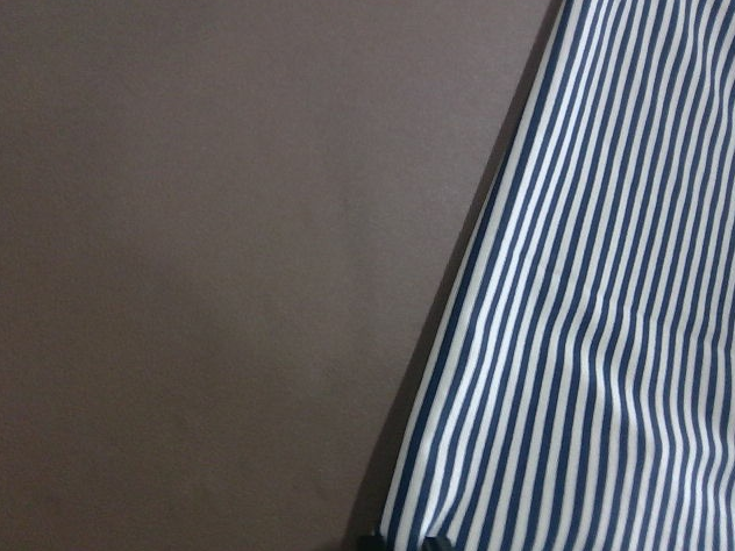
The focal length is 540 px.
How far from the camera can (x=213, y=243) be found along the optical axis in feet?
0.517

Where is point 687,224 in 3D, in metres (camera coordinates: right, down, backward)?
(0.125, -0.020, -0.211)

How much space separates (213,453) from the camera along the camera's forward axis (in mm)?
151

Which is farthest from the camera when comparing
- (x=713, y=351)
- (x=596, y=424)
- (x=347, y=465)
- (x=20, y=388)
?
(x=713, y=351)

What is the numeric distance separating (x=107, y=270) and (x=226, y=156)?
0.047m

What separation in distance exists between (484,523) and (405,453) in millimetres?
33

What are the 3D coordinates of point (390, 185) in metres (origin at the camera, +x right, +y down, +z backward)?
(0.007, -0.029, -0.176)

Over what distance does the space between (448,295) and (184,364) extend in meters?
0.084

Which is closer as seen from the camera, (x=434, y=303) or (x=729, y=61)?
(x=434, y=303)

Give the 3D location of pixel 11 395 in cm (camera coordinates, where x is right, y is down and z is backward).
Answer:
(-9.1, 3.1, -13.8)

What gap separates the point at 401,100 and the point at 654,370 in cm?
13.2

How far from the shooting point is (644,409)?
7.50 inches

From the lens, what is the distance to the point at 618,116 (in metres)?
0.206

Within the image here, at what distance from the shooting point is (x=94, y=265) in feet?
0.483

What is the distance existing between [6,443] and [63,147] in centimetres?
7.9

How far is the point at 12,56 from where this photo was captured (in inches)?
5.80

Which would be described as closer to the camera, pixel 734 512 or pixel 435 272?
pixel 435 272

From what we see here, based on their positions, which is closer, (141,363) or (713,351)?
(141,363)

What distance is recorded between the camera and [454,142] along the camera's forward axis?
0.606ft

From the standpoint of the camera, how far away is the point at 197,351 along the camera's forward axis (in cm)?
15.3

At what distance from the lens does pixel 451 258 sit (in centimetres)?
17.9

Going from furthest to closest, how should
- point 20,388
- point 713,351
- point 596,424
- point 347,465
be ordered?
point 713,351
point 596,424
point 347,465
point 20,388
